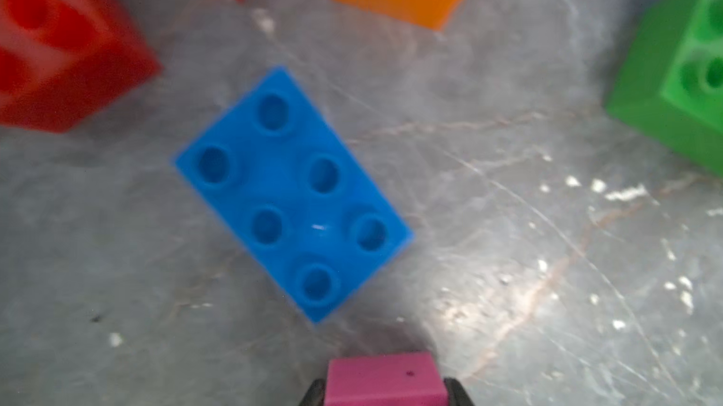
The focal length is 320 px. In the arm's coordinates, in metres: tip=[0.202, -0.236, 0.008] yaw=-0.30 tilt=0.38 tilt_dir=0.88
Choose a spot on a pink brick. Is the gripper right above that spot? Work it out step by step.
Pink brick: at (385, 374)
Where the gripper would land: (383, 390)
Error right in the picture: about 0.000 m
Error up in the picture: about 0.009 m
Picture right, in the arm's axes = (cos(yaw), sin(yaw)) = (cos(-0.30), sin(-0.30)) = (0.955, -0.296)
Picture up, in the arm's axes = (-sin(yaw), cos(yaw)) = (0.296, 0.955)
Move = error right * picture right + error up * picture up = 0.000 * (0.955, -0.296) + 0.009 * (0.296, 0.955) = (0.003, 0.009) m
Goal = tip + move = (0.202, -0.236) + (0.003, 0.009) = (0.205, -0.227) m
Length of the move = sqrt(0.003^2 + 0.009^2) = 0.009 m
Lined up (within 0.02 m)? 0.009 < 0.02, so yes
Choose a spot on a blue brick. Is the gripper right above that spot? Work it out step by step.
Blue brick: at (291, 192)
Where the gripper would land: (383, 390)
Error right in the picture: about -0.023 m
Error up in the picture: about 0.057 m
Picture right, in the arm's axes = (cos(yaw), sin(yaw)) = (cos(-0.30), sin(-0.30)) = (0.955, -0.296)
Picture up, in the arm's axes = (-sin(yaw), cos(yaw)) = (0.296, 0.955)
Move = error right * picture right + error up * picture up = -0.023 * (0.955, -0.296) + 0.057 * (0.296, 0.955) = (-0.005, 0.061) m
Goal = tip + move = (0.202, -0.236) + (-0.005, 0.061) = (0.197, -0.175) m
Length of the move = sqrt((-0.005)^2 + 0.061^2) = 0.061 m
Lined up (within 0.02 m)? 0.061 >= 0.02, so no
